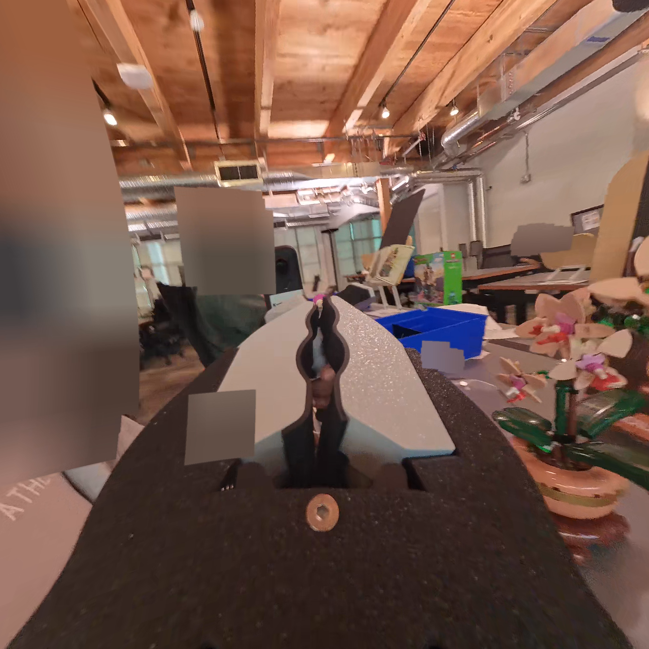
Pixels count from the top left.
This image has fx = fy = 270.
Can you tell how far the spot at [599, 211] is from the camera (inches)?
96.5 inches.

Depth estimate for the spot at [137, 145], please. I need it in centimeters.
392.3 centimeters from the camera.

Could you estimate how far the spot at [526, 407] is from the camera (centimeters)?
Close to 44.3 centimeters.

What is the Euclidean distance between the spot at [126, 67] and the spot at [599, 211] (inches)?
Best guess: 174.9 inches.

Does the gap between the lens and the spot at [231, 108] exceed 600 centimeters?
no

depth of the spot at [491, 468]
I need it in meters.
0.060 meters or so.

